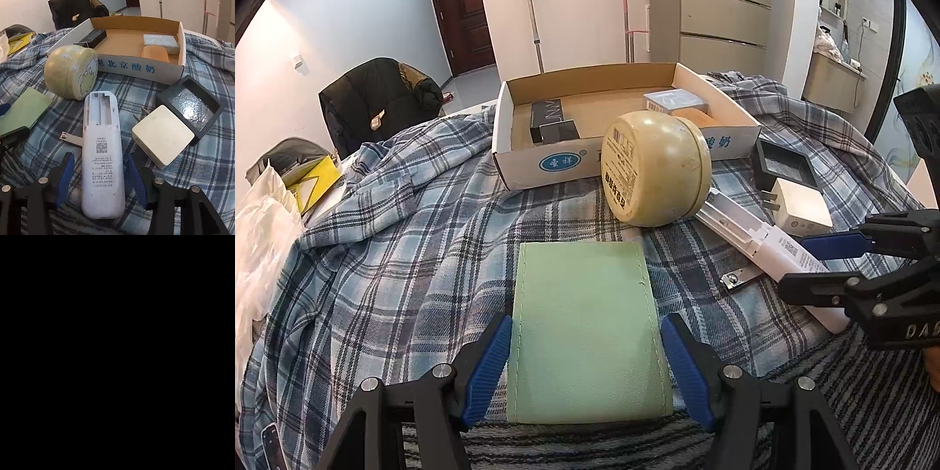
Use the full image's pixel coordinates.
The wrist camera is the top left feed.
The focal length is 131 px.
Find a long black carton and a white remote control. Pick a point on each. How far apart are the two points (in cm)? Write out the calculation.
Long black carton: pixel (93, 37), depth ≈ 24.5 cm
White remote control: pixel (102, 158), depth ≈ 11.4 cm
Difference in the image plane ≈ 21.7 cm
Depth difference = 24.5 - 11.4 = 13.1 cm
Total distance = √(difference in the image plane² + depth difference²) = √(21.7² + 13.1²) = 25.3 cm
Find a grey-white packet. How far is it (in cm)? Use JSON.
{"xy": [160, 41], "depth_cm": 18.5}
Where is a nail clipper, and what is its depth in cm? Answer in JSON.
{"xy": [71, 138], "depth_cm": 14.7}
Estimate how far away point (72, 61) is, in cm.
12.8
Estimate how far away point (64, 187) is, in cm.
8.0
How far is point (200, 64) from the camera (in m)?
0.170
